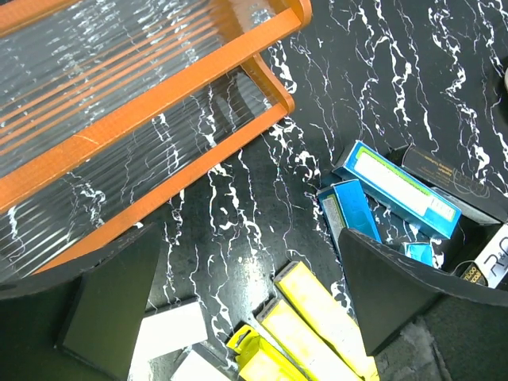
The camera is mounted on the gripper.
Question: distance from camera to the black carton at pixel 482,204?
Answer: Approximately 43.9 centimetres

Question: Should the TCP slide left or right to align with the black carton at pixel 482,204?
Answer: Right

Question: In this wrist-cam shot, is the blue carton at pixel 411,200 right of the fingers? Yes or no?
Answer: Yes

Question: Would the hand remain short of the blue carton at pixel 411,200 following a 30 centimetres forward move along its axis? Yes or no?
Answer: No

